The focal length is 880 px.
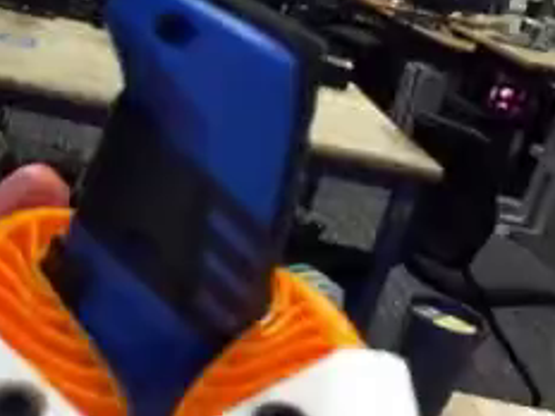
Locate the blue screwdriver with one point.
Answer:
(194, 178)

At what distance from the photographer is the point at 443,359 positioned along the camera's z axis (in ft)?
2.80

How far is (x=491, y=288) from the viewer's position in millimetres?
2491

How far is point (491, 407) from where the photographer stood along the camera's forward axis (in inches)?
39.19

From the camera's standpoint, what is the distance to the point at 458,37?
5068 mm

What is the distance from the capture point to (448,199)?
2358 millimetres

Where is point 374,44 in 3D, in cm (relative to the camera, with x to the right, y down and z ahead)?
(57.7, -101.2, 553.6)

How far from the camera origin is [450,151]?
7.675 feet

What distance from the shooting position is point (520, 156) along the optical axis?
4.40 metres

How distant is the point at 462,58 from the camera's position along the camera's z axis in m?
4.93

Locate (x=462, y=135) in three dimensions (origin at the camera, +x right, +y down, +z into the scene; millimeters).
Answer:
(452, -186, 2307)
